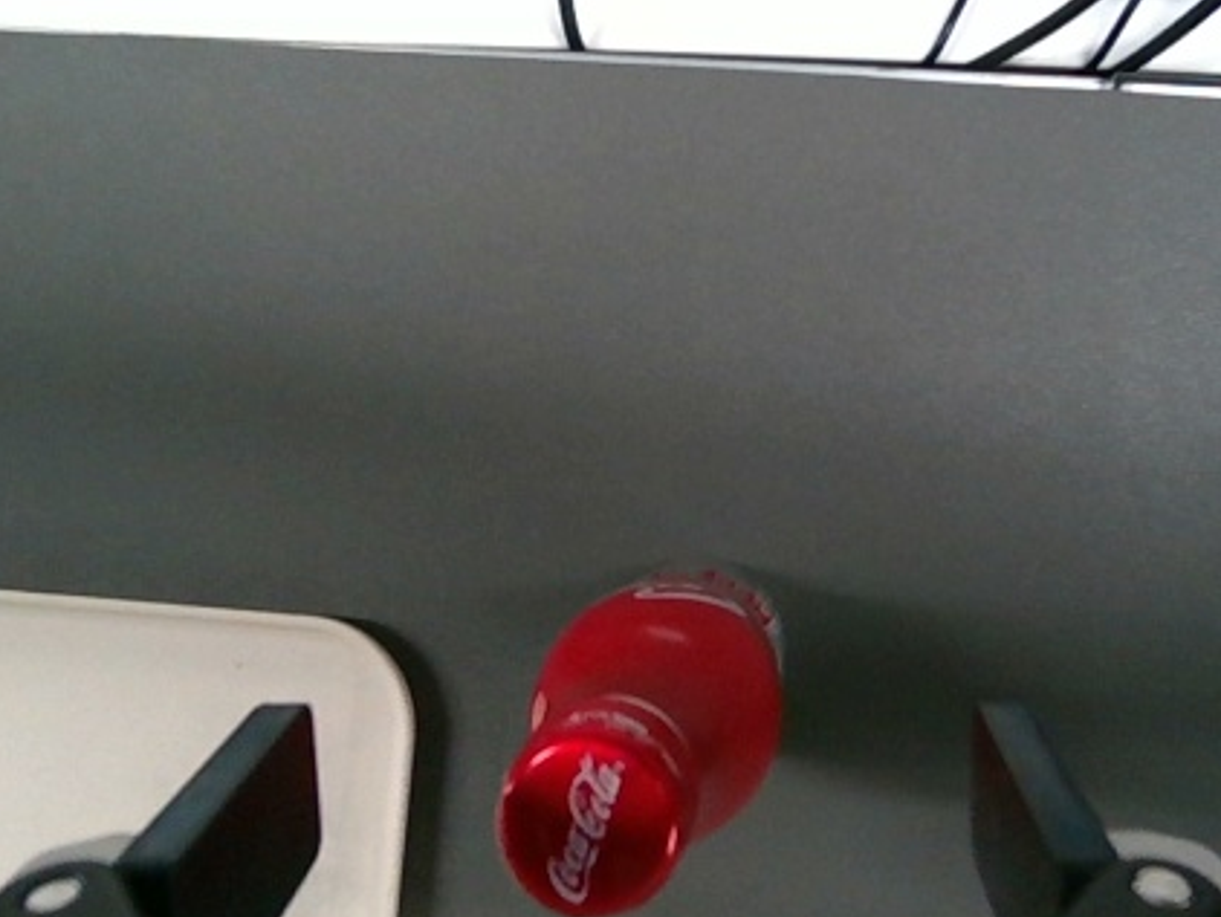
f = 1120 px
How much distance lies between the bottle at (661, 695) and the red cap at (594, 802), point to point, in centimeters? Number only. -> 3
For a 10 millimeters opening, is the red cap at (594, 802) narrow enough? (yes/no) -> No
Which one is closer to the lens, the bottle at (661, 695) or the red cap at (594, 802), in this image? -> red cap
